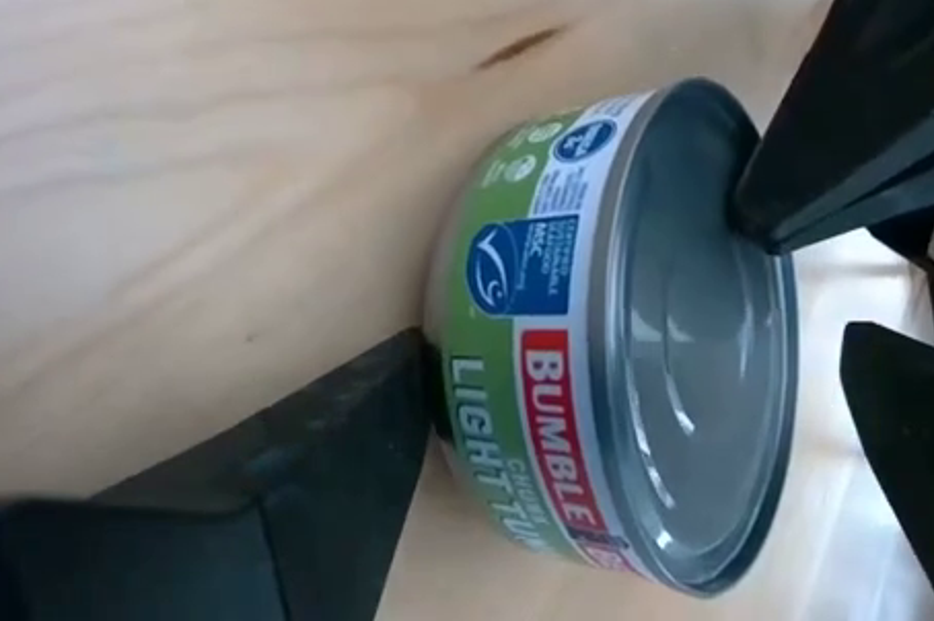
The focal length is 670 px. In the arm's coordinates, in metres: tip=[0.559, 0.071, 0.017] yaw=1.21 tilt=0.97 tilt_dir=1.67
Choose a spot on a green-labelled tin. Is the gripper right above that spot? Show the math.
Green-labelled tin: at (612, 311)
Going straight down, the gripper lands at: (631, 364)
Error right in the picture ≈ -0.017 m
Error up in the picture ≈ 0.009 m
Picture right, in the arm's axes = (cos(yaw), sin(yaw)) = (cos(1.21), sin(1.21)) = (0.353, 0.936)
Picture up, in the arm's axes = (-sin(yaw), cos(yaw)) = (-0.936, 0.353)
Move = error right × picture right + error up × picture up = -0.017 × (0.353, 0.936) + 0.009 × (-0.936, 0.353) = (-0.014, -0.013) m
Goal = tip + move = (0.559, 0.071) + (-0.014, -0.013) = (0.545, 0.058) m
Length of the move = √((-0.014)² + (-0.013)²) = 0.019 m
Lined up (within 0.02 m)? 0.019 < 0.02, so yes
